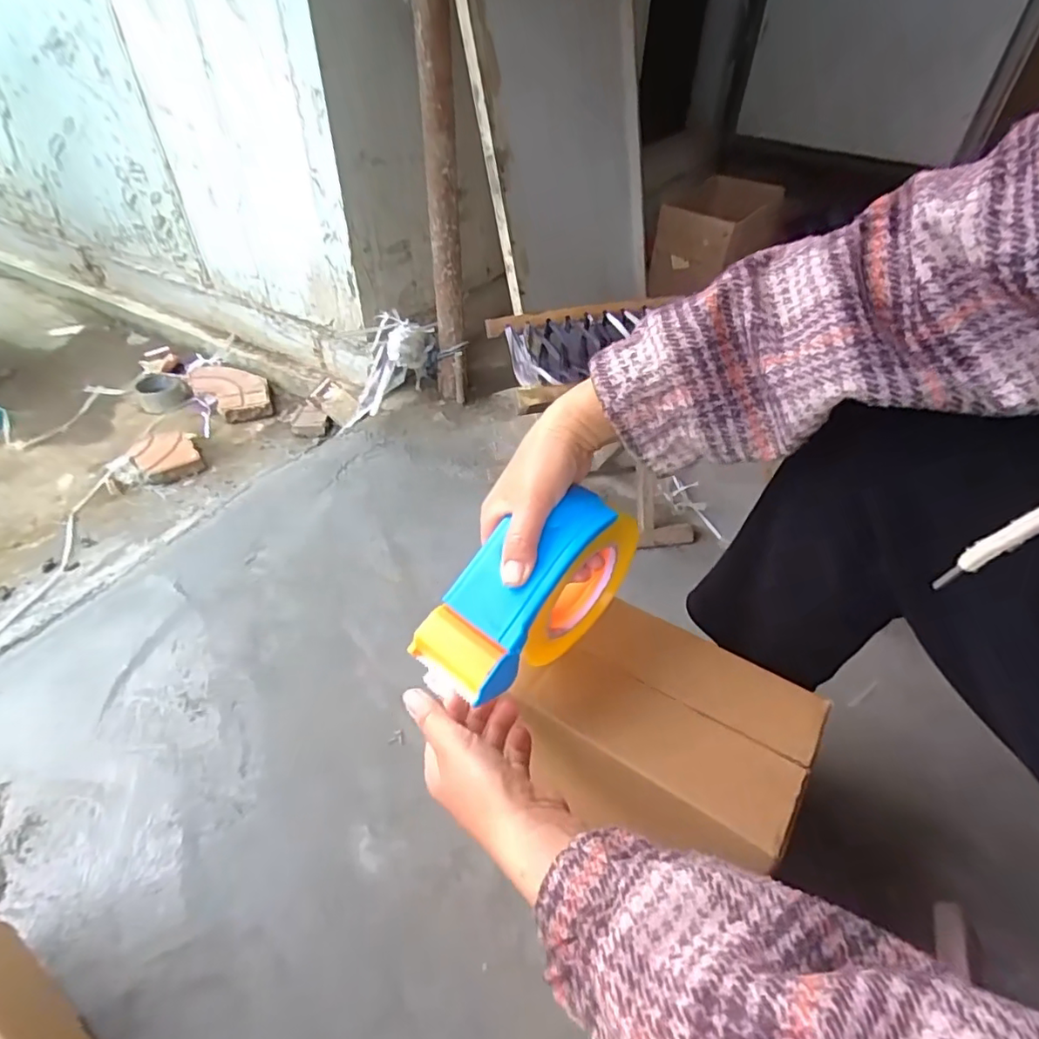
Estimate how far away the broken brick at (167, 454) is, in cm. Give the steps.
Opposite edges: (135, 468), (197, 445)
Actual span: about 12.0 cm
Span in pixels = sqrt((197 - 135)^2 + (468 - 445)^2) = 66 px
Focal length: about 580 px
Depth = focal length * actual span / span in pixels = 580 * 12.0 / 66 = 105.5 cm
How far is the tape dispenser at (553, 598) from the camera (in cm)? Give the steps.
Opposite edges: (598, 496), (442, 698)
Actual span: about 18.7 cm
Span in pixels = sqrt((598 - 442)^2 + (698 - 496)^2) = 255 px
Depth = focal length * actual span / span in pixels = 580 * 18.7 / 255 = 42.5 cm
